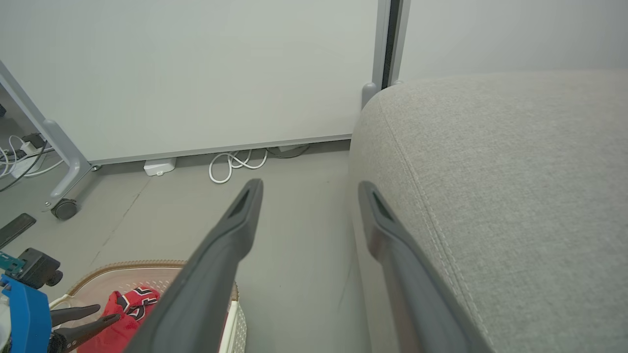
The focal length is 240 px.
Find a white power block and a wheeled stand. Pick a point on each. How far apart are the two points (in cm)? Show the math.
White power block: at (159, 166), depth ≈ 80.2 cm
Wheeled stand: at (63, 208), depth ≈ 67.1 cm
Difference across the image ≈ 25.0 cm
Depth difference = 80.2 - 67.1 = 13.1 cm
Distance = √(difference across the image² + depth difference²) = √(25.0² + 13.1²) = 28.2 cm
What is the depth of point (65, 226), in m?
0.668
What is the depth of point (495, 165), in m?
0.209
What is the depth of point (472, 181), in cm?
20.5
